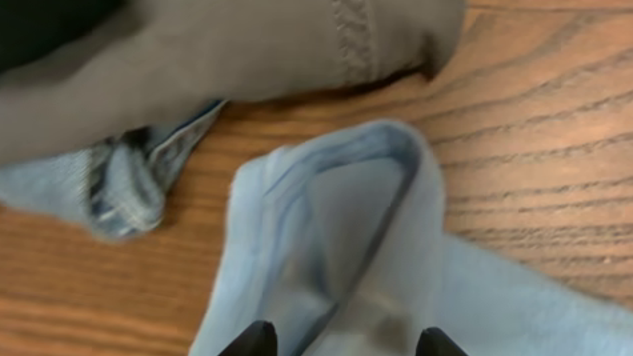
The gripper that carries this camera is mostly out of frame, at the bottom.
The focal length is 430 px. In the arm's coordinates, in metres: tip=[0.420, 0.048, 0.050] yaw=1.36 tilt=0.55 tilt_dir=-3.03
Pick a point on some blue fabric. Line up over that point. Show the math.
Blue fabric: at (97, 186)
Spot straight below the gripper: (373, 305)
Gap right in the picture ≈ -0.081 m
Gap up in the picture ≈ 0.037 m
Picture right, in the arm's axes = (cos(yaw), sin(yaw)) = (cos(1.36), sin(1.36)) = (0.209, 0.978)
Picture up, in the arm's axes = (-sin(yaw), cos(yaw)) = (-0.978, 0.209)
Move = gap right × picture right + gap up × picture up = -0.081 × (0.209, 0.978) + 0.037 × (-0.978, 0.209) = (-0.053, -0.071) m
Goal = tip + move = (0.420, 0.048) + (-0.053, -0.071) = (0.367, -0.023) m
Distance to move = √((-0.053)² + (-0.071)²) = 0.089 m
Already lined up (within 0.02 m)? 0.089 ≥ 0.02, so no
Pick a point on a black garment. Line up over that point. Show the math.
Black garment: at (11, 2)
Spot straight below the gripper: (373, 305)
Gap right in the picture ≈ -0.066 m
Gap up in the picture ≈ 0.071 m
Picture right, in the arm's axes = (cos(yaw), sin(yaw)) = (cos(1.36), sin(1.36)) = (0.209, 0.978)
Picture up, in the arm's axes = (-sin(yaw), cos(yaw)) = (-0.978, 0.209)
Move = gap right × picture right + gap up × picture up = -0.066 × (0.209, 0.978) + 0.071 × (-0.978, 0.209) = (-0.083, -0.050) m
Goal = tip + move = (0.420, 0.048) + (-0.083, -0.050) = (0.337, -0.002) m
Distance to move = √((-0.083)² + (-0.050)²) = 0.097 m
Already lined up (within 0.02 m)? 0.097 ≥ 0.02, so no
